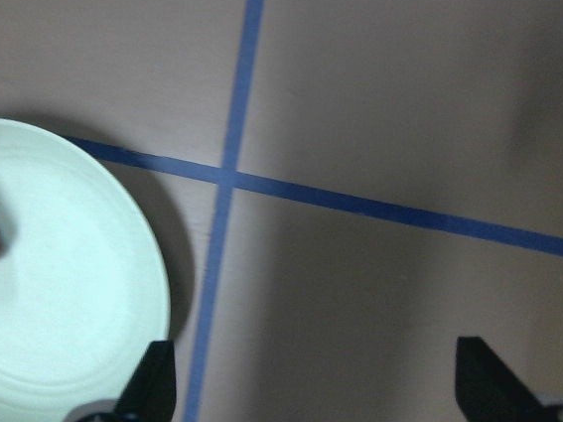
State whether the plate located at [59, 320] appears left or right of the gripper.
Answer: left
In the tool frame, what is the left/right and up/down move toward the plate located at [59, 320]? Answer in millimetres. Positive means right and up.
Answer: [-155, -45]
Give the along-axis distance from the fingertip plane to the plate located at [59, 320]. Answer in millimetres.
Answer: 136
